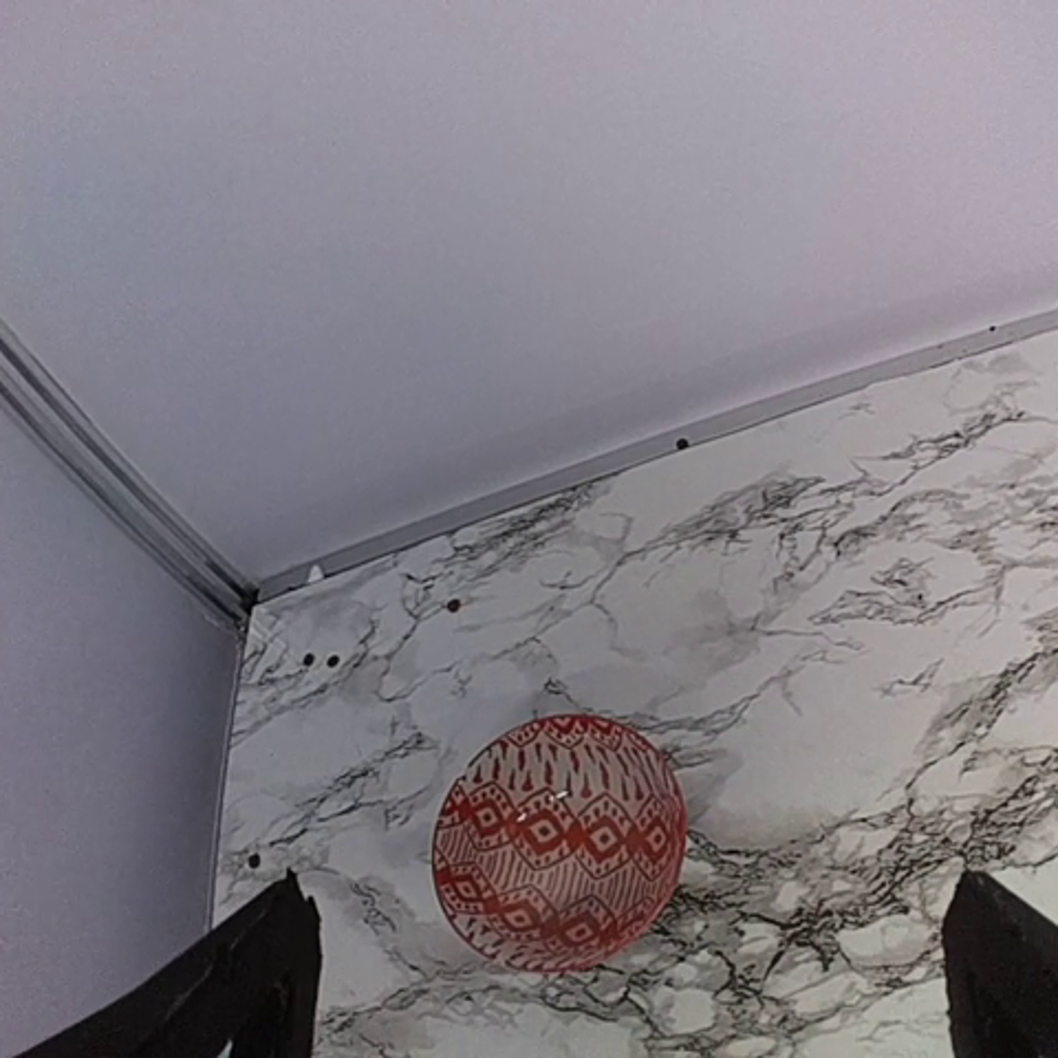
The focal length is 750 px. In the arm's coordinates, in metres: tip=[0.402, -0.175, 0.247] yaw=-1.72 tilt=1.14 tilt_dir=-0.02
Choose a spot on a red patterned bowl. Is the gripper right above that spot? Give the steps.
Red patterned bowl: at (558, 843)
Where the gripper would land: (792, 1012)
Offset right in the picture ~ -0.106 m
Offset up in the picture ~ 0.090 m
Picture right, in the arm's axes = (cos(yaw), sin(yaw)) = (cos(-1.72), sin(-1.72)) = (-0.149, -0.989)
Picture up, in the arm's axes = (-sin(yaw), cos(yaw)) = (0.989, -0.149)
Move = offset right * picture right + offset up * picture up = -0.106 * (-0.149, -0.989) + 0.090 * (0.989, -0.149) = (0.105, 0.091) m
Goal = tip + move = (0.402, -0.175) + (0.105, 0.091) = (0.507, -0.084) m
Distance to move = sqrt(0.105**2 + 0.091**2) = 0.139 m
Lined up (within 0.02 m)? 0.139 >= 0.02, so no
